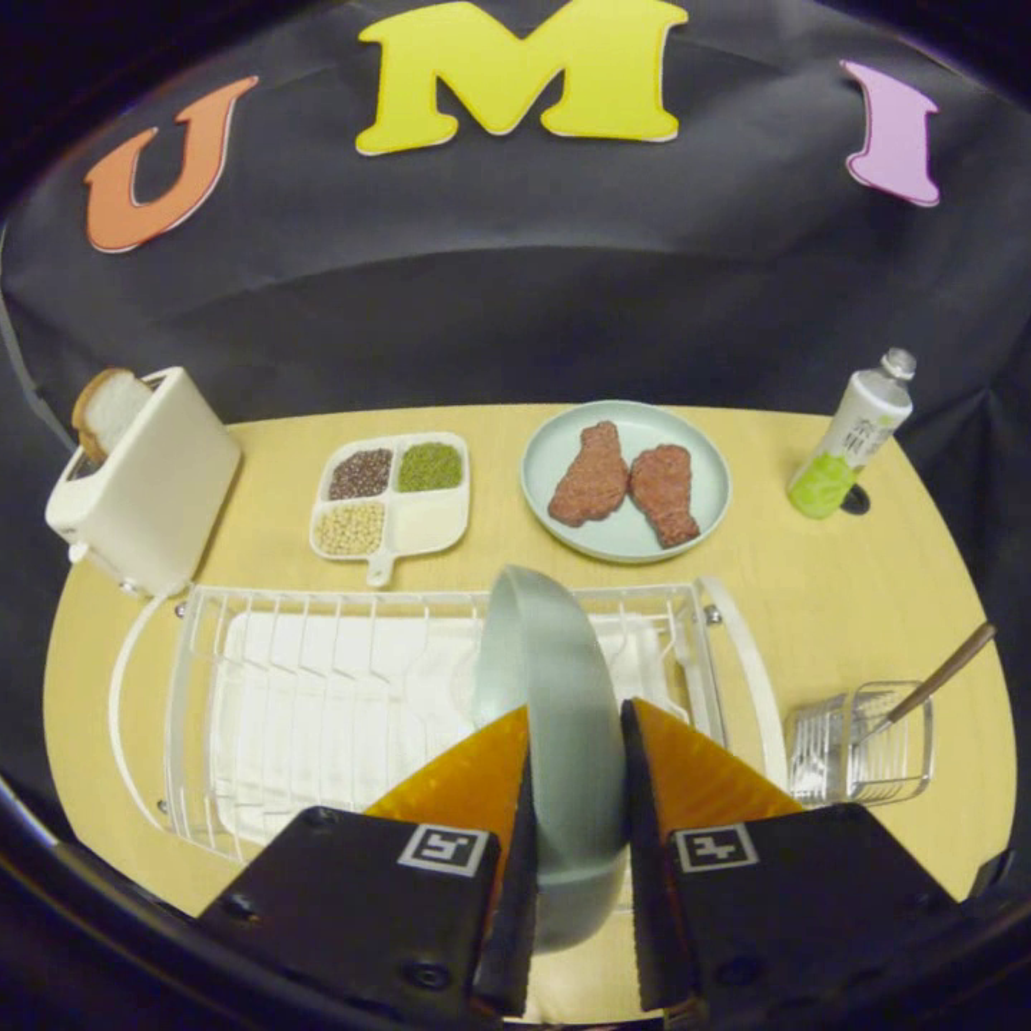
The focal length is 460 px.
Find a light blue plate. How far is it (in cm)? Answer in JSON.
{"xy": [544, 460], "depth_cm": 48.0}
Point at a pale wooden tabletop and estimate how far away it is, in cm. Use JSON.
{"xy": [802, 602], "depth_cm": 40.3}
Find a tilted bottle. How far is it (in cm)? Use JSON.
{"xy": [851, 436], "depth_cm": 35.9}
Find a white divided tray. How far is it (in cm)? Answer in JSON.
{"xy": [390, 494], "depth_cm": 43.1}
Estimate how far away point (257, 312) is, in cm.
41.5
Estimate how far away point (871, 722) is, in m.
0.26
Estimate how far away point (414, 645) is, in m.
0.33
